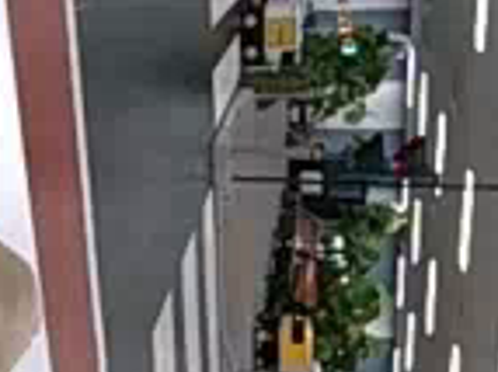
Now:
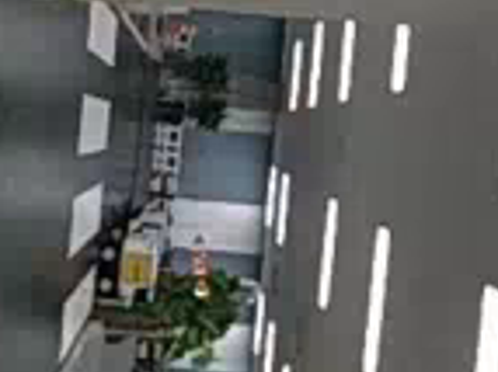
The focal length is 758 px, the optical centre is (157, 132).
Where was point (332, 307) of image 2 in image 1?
[490, 49]
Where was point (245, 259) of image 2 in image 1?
[392, 14]
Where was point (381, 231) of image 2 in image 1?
out of view
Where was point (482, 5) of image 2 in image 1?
out of view
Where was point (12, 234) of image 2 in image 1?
[153, 6]
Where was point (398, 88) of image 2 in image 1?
out of view
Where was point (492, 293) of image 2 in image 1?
out of view
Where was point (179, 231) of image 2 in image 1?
out of view
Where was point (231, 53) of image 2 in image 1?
out of view
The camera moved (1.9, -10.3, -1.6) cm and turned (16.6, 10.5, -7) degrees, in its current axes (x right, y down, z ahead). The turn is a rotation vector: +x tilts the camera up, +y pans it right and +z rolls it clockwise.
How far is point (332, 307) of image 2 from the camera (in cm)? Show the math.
Match in image 1: (490, 49)
Lens distortion: small
Without the rotation = (490, 49) rotated by (-16.6, -10.5, 7) degrees = (333, 300)
Shift in y = 300 − 307 = -7 px, too small to triangulate
Estimated depth ≈ 813.8 cm
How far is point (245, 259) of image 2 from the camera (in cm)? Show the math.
Match in image 1: (392, 14)
Lens distortion: small
Without the rotation = (392, 14) rotated by (-16.6, -10.5, 7) degrees = (245, 256)
Shift in y = 256 − 259 = -3 px, too small to triangulate
Estimated depth ≈ 1226.4 cm
